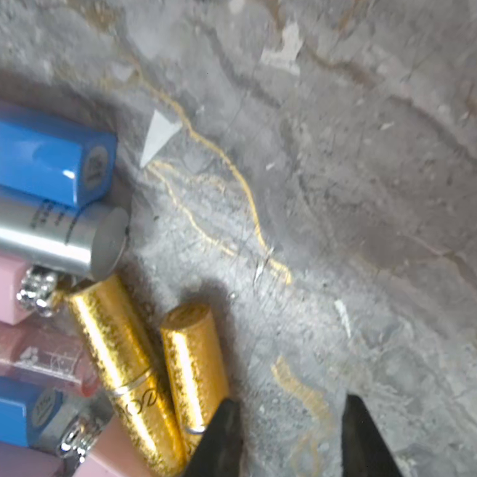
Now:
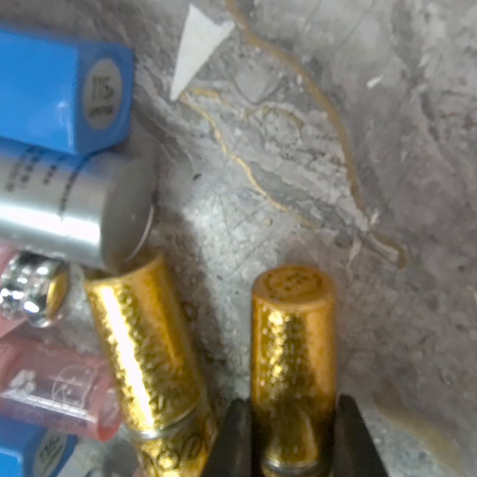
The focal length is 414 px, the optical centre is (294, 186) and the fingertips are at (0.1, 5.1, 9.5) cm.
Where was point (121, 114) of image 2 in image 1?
[106, 176]
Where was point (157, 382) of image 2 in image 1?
[120, 355]
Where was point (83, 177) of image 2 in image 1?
[81, 220]
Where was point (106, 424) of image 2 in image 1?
[88, 385]
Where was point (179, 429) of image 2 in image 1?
[139, 386]
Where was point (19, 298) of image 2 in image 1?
[32, 296]
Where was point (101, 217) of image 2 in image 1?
[92, 246]
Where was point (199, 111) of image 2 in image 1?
[159, 176]
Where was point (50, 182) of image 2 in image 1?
[59, 223]
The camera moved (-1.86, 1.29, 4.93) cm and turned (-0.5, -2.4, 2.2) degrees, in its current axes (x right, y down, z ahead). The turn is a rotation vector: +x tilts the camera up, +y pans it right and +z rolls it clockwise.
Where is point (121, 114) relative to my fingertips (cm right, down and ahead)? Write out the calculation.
In image 1: (106, 176)
Lens distortion: small
Corrected for the turn = (106, 176) rotated by (0.5, 2.4, -2.2) degrees = (126, 179)
Disparity in y = 179 - 114 = 65 px
Pixels from centre = 179 - 186 = -7 px
Depth = (focal length · move down - pixels from centre · move ahead) / disparity = (414 · 1.29 - (-7) · 4.93) / 65 = (534.06 - (-34.51)) / 65 = 568.57 / 65 = 8.7 cm
Right of the camera = (x - centre x) · depth / focal length = (121 - 294) · 8.7 / 414 = -3.6 cm
Down from the camera = (y - centre y) · depth / focal length = (114 - 186) · 8.7 / 414 = -1.5 cm
From the fingertips = (right, down, depth) - fingertips = (-3.6, -1.5, 8.7) - (0.1, 5.1, 9.5) = (-3.7, -6.6, -0.8) cm
Between the fingers? no
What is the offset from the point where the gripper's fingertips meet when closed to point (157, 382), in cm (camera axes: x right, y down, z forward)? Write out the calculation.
In image 1: (120, 355)
Lens distortion: small, but non-square pixels can throw off triangulation
Depth ≈ 9.2 cm
Right of the camera ≈ -3.0 cm
Down from the camera ≈ 4.1 cm
From the fingertips = (right, down, depth) - fingertips = (-3.0, 4.1, 9.2) - (0.1, 5.1, 9.5) = (-3.1, -1.0, -0.3) cm
Between the fingers? maybe
